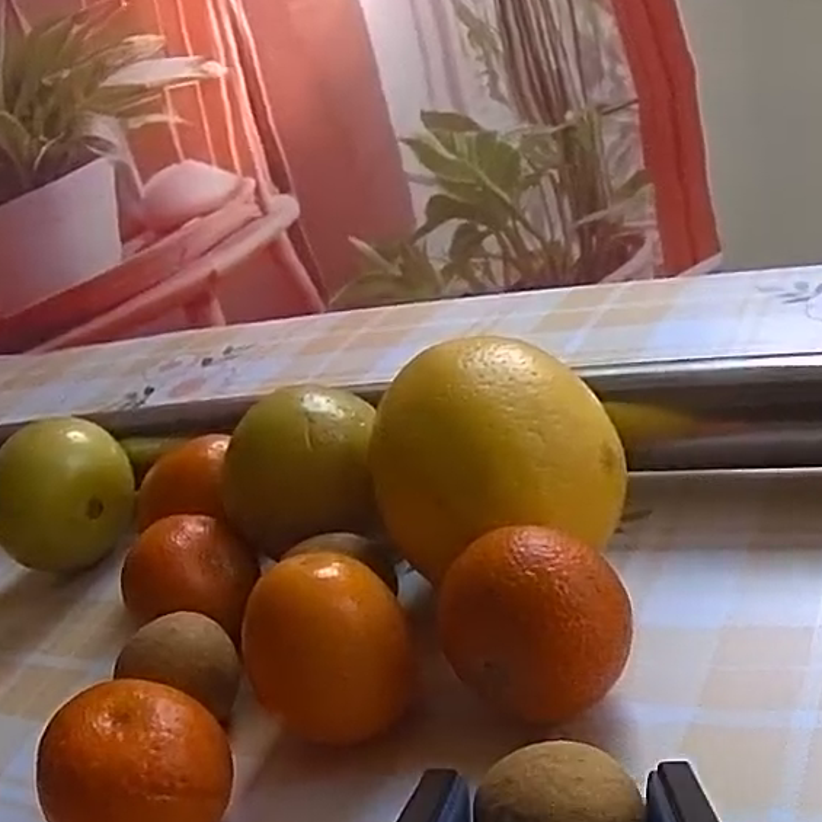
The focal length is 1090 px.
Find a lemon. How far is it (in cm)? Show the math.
Position in the image: (489, 435)
Edges: (373, 476), (613, 423)
Size in pixels = sqrt((613 - 373)^2 + (476 - 423)^2) = 246 px
Real size: about 5.4 cm
Depth = focal length * real size / size in pixels = 1090 * 5.4 / 246 = 23.9 cm
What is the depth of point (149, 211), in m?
0.784
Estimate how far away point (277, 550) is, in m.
0.258
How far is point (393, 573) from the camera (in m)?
0.251
